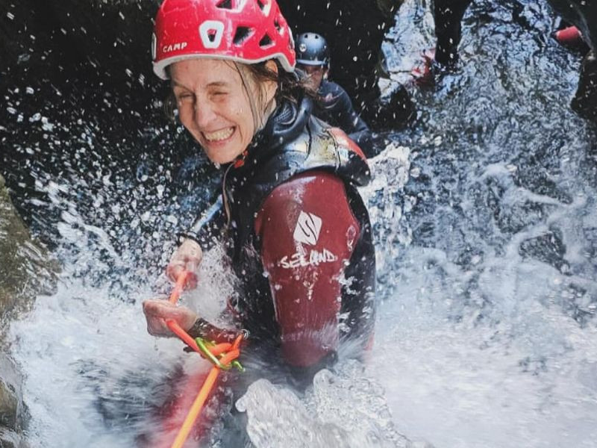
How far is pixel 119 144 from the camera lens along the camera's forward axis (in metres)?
5.46

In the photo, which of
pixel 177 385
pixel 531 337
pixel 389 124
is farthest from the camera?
pixel 389 124

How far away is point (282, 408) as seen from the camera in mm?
2453

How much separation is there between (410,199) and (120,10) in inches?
111

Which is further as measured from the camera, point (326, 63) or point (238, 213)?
point (326, 63)

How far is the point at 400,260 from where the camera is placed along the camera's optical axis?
4.82m

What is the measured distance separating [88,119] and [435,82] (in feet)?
11.7

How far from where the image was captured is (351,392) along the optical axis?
8.76 feet

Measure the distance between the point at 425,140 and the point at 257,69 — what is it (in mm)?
4010

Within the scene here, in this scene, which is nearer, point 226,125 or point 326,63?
point 226,125

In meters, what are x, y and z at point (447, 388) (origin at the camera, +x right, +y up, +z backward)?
(0.79, -0.87, -3.29)

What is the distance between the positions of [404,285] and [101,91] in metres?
3.03

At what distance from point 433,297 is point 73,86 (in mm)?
3443

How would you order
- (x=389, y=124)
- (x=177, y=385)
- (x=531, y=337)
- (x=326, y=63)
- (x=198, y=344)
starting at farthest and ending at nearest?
(x=389, y=124)
(x=326, y=63)
(x=531, y=337)
(x=177, y=385)
(x=198, y=344)

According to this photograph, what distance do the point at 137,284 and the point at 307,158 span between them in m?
2.19

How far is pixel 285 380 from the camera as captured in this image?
2527mm

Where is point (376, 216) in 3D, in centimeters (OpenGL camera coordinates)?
(65, 6, -516)

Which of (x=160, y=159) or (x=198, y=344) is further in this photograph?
(x=160, y=159)

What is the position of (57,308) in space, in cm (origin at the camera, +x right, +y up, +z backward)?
(-128, -45, -328)

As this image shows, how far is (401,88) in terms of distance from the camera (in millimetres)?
6419

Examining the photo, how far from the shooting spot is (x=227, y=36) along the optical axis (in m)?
2.19

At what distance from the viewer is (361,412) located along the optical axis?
2.68 meters

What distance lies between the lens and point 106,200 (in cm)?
516
